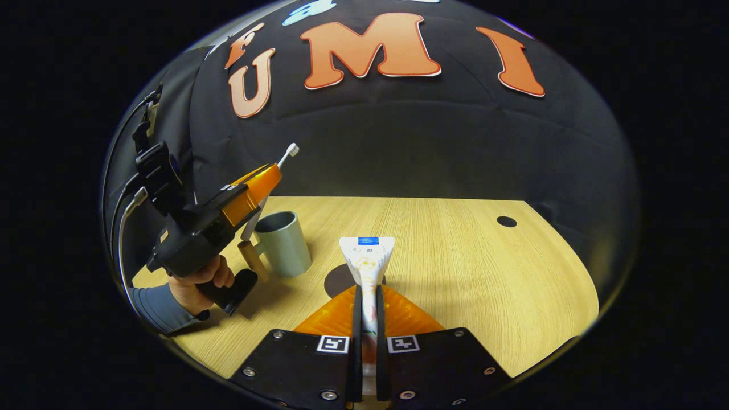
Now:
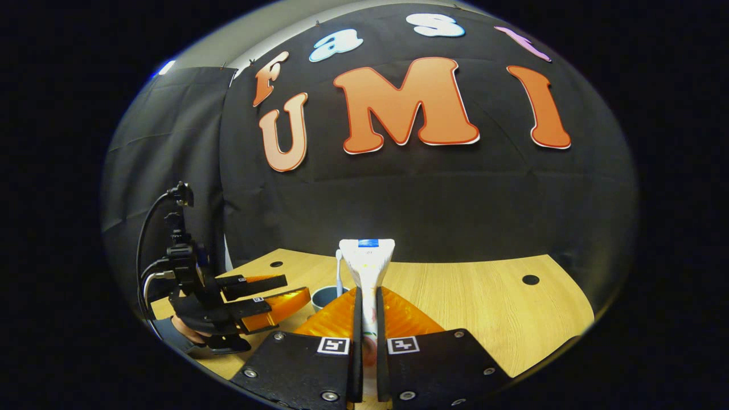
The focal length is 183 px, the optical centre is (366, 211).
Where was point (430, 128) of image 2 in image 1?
[389, 63]
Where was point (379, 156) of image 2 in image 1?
[339, 89]
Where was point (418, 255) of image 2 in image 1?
[382, 188]
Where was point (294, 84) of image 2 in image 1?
[264, 44]
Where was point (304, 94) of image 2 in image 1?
[272, 49]
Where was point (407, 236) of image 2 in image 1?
[370, 167]
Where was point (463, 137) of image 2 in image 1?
[424, 70]
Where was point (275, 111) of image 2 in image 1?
[244, 68]
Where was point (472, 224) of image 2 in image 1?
[437, 154]
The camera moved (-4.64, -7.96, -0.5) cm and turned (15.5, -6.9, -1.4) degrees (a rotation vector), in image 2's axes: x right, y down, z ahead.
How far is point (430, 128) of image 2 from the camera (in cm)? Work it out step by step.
In image 1: (389, 63)
Lens distortion: too large to triangulate
Depth by eye ≈ 37.7 cm
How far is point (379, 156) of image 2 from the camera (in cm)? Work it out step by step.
In image 1: (339, 89)
Lens distortion: too large to triangulate
Depth by eye ≈ 46.0 cm
